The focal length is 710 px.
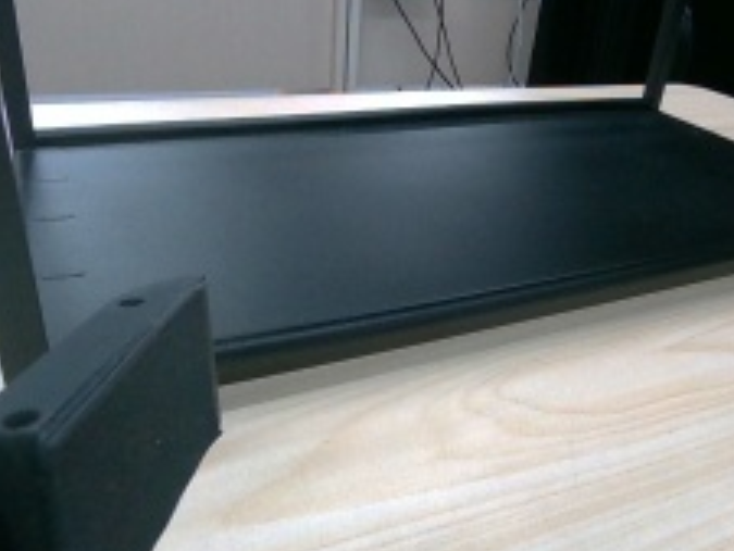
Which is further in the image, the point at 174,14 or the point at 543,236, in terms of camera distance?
the point at 174,14

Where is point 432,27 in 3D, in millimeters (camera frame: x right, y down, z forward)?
(147, -550, 1553)

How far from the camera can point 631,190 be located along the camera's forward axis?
30.9cm

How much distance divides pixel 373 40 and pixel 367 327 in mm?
1419

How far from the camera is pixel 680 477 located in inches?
6.51

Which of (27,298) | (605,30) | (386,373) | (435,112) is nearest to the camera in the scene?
(27,298)

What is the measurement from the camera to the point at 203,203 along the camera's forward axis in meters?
0.27

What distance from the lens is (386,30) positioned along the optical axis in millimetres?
1519

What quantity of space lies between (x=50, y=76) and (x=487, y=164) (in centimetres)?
125.3

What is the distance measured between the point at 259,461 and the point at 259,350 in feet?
0.10

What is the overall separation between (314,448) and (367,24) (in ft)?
4.74

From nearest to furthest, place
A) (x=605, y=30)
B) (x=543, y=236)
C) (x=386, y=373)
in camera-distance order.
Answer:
1. (x=386, y=373)
2. (x=543, y=236)
3. (x=605, y=30)

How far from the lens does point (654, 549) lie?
146 mm

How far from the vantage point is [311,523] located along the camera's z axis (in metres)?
0.15

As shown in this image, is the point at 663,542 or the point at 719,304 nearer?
the point at 663,542

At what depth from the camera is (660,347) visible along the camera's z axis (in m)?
0.22

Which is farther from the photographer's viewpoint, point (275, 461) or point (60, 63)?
point (60, 63)

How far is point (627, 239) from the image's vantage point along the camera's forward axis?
0.859 ft

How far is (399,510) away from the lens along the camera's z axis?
0.16m

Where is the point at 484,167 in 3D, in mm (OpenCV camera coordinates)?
(54, -49, 321)

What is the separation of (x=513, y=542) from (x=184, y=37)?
4.601ft

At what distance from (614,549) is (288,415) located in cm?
8.3

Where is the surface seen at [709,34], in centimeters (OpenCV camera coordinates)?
(61.5, -43.5, 120.2)
